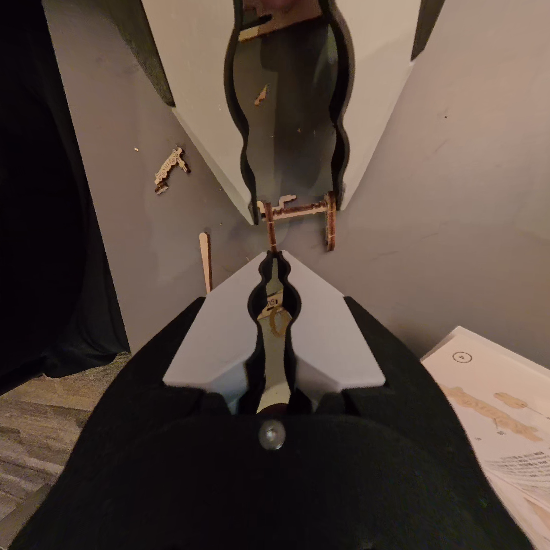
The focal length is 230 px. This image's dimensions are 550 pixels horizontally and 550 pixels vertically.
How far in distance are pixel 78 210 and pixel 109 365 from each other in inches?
54.18

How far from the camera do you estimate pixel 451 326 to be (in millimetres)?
133

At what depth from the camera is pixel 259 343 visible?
0.246 ft

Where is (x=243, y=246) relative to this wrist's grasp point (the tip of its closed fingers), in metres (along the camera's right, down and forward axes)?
(-0.023, -0.005, 0.011)

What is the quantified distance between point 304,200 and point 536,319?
0.139m

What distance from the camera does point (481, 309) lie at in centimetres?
12.7

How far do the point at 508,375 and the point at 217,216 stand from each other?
6.85 inches

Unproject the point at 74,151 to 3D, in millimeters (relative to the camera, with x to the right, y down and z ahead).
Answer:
(-189, -116, 218)

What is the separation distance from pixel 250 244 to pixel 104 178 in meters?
0.137

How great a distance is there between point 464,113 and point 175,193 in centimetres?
17.8

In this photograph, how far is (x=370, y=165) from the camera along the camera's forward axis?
130mm

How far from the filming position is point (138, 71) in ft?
0.529

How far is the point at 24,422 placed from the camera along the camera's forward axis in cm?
166.8

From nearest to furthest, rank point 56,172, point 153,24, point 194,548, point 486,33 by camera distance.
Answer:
point 194,548 → point 153,24 → point 486,33 → point 56,172

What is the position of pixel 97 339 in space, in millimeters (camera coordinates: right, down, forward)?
(-209, 76, 272)

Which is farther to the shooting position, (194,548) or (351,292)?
(351,292)

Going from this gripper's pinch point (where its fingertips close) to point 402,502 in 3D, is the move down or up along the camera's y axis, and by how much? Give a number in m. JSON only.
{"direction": "down", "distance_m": 0.055}

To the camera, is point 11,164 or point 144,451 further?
point 11,164

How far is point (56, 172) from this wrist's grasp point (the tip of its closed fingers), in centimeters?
21.8

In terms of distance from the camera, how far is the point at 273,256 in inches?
5.61

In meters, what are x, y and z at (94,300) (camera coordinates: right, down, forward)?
(-0.197, 0.028, 0.251)

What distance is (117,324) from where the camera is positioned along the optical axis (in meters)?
0.260

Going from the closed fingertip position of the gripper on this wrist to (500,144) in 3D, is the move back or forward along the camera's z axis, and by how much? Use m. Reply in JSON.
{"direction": "back", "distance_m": 0.041}

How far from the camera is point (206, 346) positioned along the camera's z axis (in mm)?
74

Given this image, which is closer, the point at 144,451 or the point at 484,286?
the point at 144,451

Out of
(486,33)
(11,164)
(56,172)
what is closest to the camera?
(486,33)

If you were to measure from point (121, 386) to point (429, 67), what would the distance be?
0.185m
